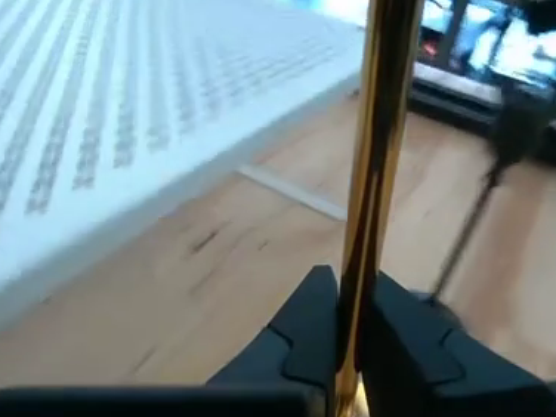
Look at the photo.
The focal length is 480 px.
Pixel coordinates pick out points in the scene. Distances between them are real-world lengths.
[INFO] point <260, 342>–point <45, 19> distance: 30.0 cm
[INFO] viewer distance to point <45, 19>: 29.9 cm
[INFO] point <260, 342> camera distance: 7.0 cm
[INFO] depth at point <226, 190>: 44.6 cm
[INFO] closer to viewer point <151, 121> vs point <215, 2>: point <151, 121>
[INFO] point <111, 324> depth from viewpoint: 32.0 cm
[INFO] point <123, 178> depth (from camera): 18.7 cm
